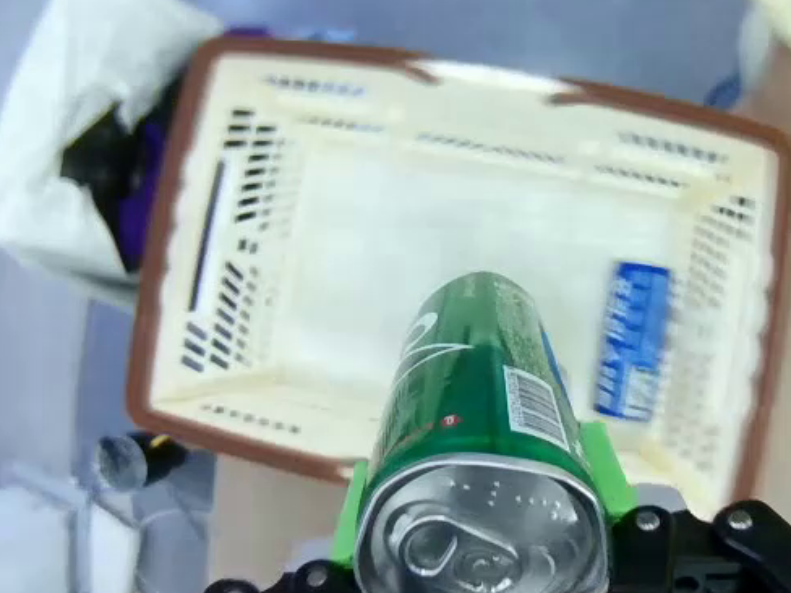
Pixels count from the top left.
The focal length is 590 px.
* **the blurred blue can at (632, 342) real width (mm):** 55
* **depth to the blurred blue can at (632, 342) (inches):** 18.4
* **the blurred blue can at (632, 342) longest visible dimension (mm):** 129
